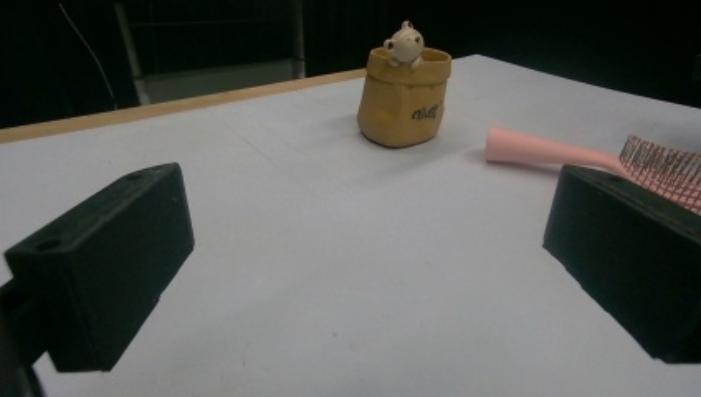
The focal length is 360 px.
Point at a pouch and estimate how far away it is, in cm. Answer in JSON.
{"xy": [404, 95], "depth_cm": 30.6}
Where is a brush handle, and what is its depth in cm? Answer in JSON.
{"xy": [538, 151], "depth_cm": 29.9}
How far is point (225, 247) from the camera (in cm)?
21.1
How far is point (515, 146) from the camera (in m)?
0.302
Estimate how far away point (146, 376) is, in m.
0.144
